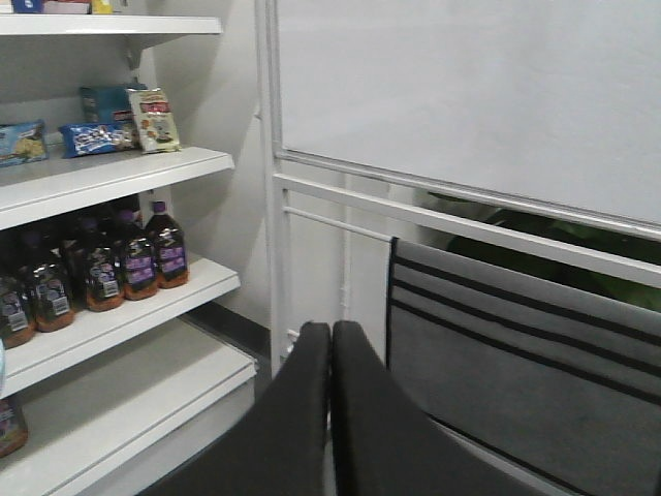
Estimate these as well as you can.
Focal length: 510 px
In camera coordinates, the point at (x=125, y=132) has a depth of 4.0ft.
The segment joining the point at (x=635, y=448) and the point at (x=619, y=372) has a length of 0.3ft.
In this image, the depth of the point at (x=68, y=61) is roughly 4.0ft.
